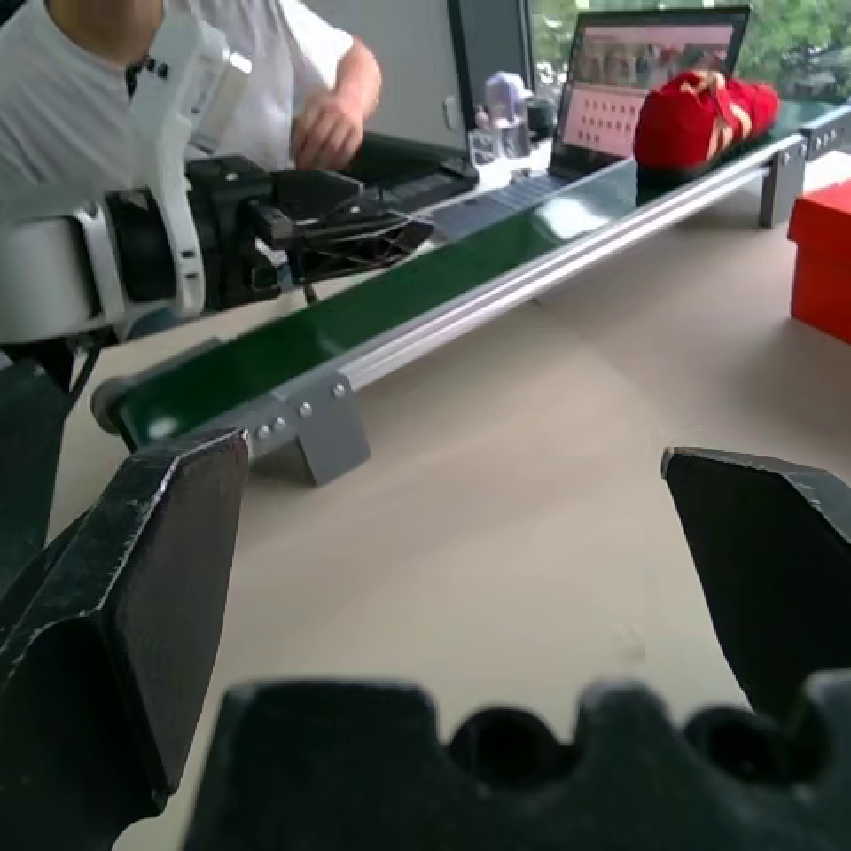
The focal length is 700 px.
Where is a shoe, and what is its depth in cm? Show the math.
Position in the image: (699, 116)
Opposite edges: (676, 79), (722, 157)
Size in pixels = sqrt((722 - 676)^2 + (157 - 79)^2) = 91 px
Physical size: about 6.9 cm
Depth = focal length * physical size / size in pixels = 700 * 6.9 / 91 = 53.1 cm
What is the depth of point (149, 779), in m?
0.068
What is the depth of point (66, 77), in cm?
87.2
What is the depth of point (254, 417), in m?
0.362
